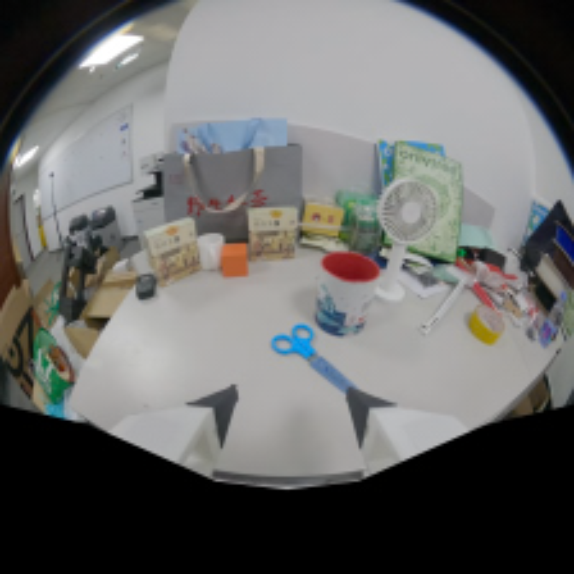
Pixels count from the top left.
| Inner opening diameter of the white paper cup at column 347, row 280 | 7.6 cm |
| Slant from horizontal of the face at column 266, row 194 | 88 degrees |
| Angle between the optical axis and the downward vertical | 55 degrees |
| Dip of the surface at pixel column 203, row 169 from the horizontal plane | 84 degrees |
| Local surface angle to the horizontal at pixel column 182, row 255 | 87 degrees |
